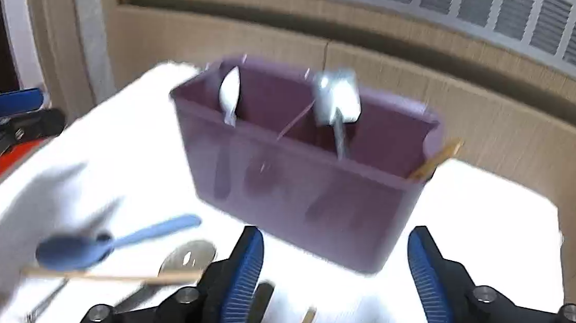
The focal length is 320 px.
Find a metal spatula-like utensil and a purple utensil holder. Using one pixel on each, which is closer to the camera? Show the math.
Metal spatula-like utensil: at (337, 101), depth ≈ 23.1 cm
Purple utensil holder: at (307, 165), depth ≈ 18.1 cm
Compare the depths: 18.1 < 23.1
Closer: purple utensil holder
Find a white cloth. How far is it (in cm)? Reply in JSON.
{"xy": [468, 212], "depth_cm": 29.1}
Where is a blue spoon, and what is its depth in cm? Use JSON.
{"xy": [105, 246], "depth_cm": 20.5}
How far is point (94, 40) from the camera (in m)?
0.48
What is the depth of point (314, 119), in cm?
23.6
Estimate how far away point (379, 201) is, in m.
0.18
